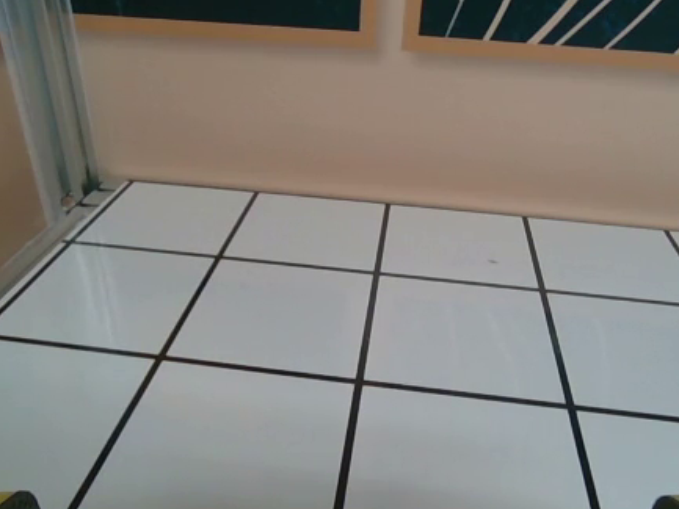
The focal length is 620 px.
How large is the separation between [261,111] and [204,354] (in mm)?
241

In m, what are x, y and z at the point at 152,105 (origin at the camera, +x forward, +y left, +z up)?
(0.497, 0.148, 0.117)

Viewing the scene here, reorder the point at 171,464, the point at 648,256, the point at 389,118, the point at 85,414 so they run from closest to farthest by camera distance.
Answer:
the point at 171,464 → the point at 85,414 → the point at 648,256 → the point at 389,118

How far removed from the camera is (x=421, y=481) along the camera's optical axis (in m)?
0.24

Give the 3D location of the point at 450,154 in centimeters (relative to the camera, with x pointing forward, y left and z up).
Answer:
(48.2, -8.5, 7.6)

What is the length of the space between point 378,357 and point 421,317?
44mm

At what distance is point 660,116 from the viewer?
44.7cm

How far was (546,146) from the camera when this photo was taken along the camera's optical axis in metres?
0.47

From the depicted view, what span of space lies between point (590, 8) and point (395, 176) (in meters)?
0.17

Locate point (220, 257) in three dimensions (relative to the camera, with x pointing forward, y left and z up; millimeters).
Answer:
(393, 75, -2)

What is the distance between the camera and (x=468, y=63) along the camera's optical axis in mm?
450

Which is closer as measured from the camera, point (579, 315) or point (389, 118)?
point (579, 315)

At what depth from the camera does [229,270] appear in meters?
0.38

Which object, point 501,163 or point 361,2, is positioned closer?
point 361,2

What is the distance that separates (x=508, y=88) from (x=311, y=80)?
144 mm

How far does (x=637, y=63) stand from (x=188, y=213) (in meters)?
0.33

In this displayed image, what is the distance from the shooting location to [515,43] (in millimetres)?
439

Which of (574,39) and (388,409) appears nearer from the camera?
(388,409)

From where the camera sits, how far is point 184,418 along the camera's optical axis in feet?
0.88

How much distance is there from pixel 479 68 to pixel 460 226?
0.374 ft

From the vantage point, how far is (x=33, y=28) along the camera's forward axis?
45.4 centimetres

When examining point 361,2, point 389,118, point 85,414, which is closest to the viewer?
point 85,414

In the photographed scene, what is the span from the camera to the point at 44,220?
19.00 inches
